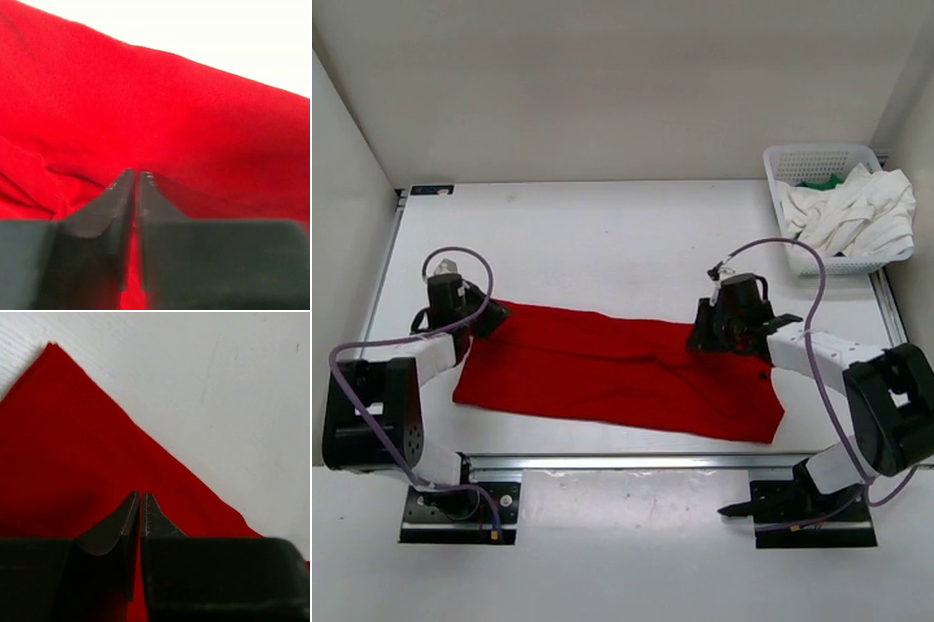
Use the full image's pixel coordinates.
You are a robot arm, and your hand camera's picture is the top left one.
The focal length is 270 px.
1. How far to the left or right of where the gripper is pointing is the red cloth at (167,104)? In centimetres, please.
1.8 to the right
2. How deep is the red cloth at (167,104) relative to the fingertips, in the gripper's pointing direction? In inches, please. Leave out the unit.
1.4
